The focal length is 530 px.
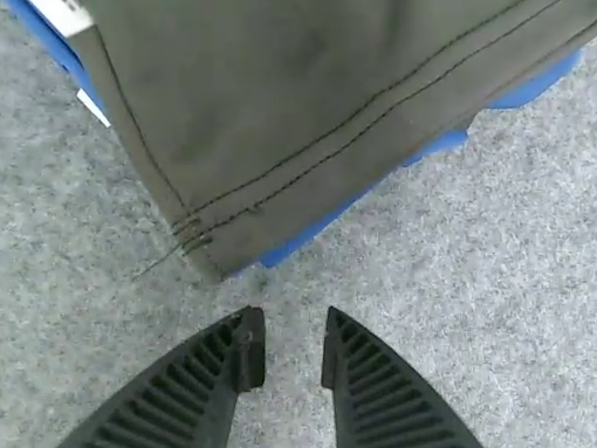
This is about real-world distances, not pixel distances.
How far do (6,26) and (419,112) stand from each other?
141mm

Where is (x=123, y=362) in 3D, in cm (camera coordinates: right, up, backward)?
(-6.4, -5.0, -19.1)

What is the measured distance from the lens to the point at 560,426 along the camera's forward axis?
0.216 m

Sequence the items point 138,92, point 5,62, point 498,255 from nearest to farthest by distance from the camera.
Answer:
1. point 138,92
2. point 5,62
3. point 498,255

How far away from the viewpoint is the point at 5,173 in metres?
0.184

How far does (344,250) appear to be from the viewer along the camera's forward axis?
7.89 inches

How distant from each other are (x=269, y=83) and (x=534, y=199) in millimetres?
123

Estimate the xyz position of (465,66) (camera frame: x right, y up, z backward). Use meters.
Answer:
(0.045, 0.043, -0.145)

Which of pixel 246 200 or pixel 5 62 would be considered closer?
pixel 246 200

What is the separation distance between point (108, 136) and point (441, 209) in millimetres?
126

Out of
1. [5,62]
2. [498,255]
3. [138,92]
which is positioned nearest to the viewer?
[138,92]

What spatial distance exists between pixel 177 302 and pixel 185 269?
0.041ft

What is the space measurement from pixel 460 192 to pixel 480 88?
0.216 ft

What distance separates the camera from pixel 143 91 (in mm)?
135

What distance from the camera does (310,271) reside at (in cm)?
19.9

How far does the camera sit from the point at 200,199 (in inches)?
5.48

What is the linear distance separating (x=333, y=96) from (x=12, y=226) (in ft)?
0.396

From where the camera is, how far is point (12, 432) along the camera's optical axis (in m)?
0.188

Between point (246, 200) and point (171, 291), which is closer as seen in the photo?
point (246, 200)

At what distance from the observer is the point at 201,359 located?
114mm

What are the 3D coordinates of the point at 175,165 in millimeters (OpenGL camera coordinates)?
(-32, 15, -138)

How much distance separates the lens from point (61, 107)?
185mm

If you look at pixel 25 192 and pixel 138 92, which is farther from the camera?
pixel 25 192
